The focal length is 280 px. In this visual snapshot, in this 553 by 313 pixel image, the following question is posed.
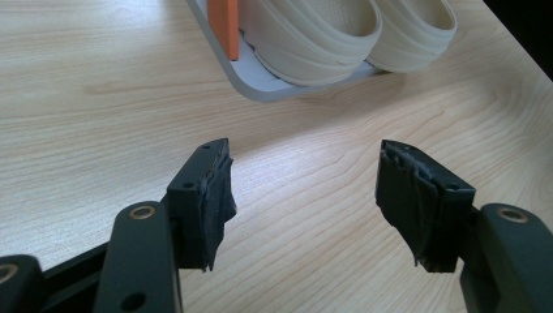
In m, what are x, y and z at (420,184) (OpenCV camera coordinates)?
(0.041, 0.008, 0.080)

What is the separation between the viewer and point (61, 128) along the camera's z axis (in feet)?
0.488

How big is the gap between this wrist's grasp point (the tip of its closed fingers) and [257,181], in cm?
7.3

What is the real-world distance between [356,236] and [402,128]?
123mm

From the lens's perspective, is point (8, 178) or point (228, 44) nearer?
point (8, 178)

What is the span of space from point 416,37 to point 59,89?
25.3 centimetres

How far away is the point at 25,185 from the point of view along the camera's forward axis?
13.2 centimetres

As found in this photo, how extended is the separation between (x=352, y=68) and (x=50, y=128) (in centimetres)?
18.9

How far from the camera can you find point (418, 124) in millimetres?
273

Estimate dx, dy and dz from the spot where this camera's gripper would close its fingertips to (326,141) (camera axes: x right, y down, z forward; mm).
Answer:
(29, -14, 106)

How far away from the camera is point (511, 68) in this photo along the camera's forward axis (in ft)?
1.411

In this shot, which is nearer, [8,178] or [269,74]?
[8,178]

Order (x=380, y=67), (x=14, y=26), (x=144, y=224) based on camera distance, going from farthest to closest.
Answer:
1. (x=380, y=67)
2. (x=14, y=26)
3. (x=144, y=224)

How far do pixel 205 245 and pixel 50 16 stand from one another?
0.625 feet

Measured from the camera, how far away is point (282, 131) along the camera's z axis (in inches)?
8.07

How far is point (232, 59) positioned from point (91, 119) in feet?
0.314

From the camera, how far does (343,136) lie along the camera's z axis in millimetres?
227

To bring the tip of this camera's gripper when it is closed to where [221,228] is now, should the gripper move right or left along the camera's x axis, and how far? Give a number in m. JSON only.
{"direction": "left", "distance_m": 0.028}

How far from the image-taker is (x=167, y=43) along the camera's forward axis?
7.84 inches

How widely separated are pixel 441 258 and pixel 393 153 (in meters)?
0.036

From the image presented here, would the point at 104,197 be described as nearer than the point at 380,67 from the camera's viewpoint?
Yes

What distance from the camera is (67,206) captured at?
0.443 feet

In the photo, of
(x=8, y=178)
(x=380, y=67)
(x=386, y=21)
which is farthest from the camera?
(x=380, y=67)

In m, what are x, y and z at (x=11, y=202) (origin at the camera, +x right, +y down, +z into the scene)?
(-0.120, 0.021, 0.127)

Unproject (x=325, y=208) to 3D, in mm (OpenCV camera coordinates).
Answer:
(33, 35, 191)

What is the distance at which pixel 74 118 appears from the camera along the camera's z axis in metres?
0.154

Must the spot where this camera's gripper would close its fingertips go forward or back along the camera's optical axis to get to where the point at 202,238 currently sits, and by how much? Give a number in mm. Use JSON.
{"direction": "back", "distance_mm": 36}
